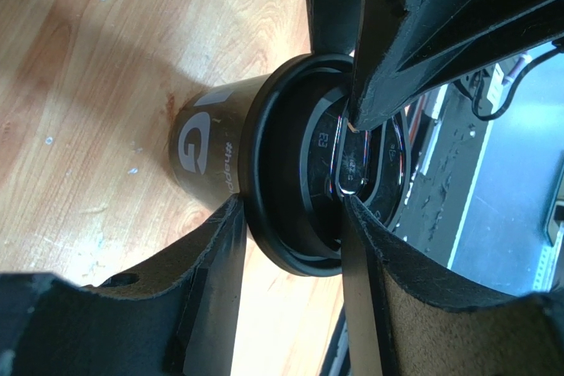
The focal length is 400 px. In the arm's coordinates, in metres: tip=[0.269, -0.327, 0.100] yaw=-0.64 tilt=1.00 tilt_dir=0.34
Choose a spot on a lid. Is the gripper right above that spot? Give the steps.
Lid: at (302, 182)
Going straight down, the gripper lands at: (292, 208)
Offset right in the image ~ -0.007 m, ignoring height (the point only appears right of the landing spot because of the viewpoint)
Offset up in the image ~ 0.013 m
Image right, in the arm's axes = (cos(yaw), sin(yaw)) = (cos(-0.64), sin(-0.64)) = (0.802, -0.597)
Image up, in the arm's axes = (-sin(yaw), cos(yaw)) = (0.597, 0.802)
Move = offset right * image right + offset up * image up = -0.007 * (0.802, -0.597) + 0.013 * (0.597, 0.802) = (0.002, 0.015) m
Goal = tip + move = (0.269, -0.327) + (0.002, 0.015) = (0.271, -0.312) m
Distance to move = sqrt(0.002**2 + 0.015**2) = 0.015 m
Lined up (within 0.02 m)? 0.015 < 0.02, so yes
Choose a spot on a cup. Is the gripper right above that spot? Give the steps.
Cup: at (214, 148)
Going straight down, the gripper lands at: (292, 208)
Offset right in the image ~ -0.013 m
Offset up in the image ~ 0.020 m
Image right, in the arm's axes = (cos(yaw), sin(yaw)) = (cos(-0.64), sin(-0.64)) = (0.802, -0.597)
Image up, in the arm's axes = (-sin(yaw), cos(yaw)) = (0.597, 0.802)
Move = offset right * image right + offset up * image up = -0.013 * (0.802, -0.597) + 0.020 * (0.597, 0.802) = (0.002, 0.024) m
Goal = tip + move = (0.269, -0.327) + (0.002, 0.024) = (0.271, -0.303) m
Distance to move = sqrt(0.002**2 + 0.024**2) = 0.024 m
Lined up (within 0.02 m)? 0.024 >= 0.02, so no
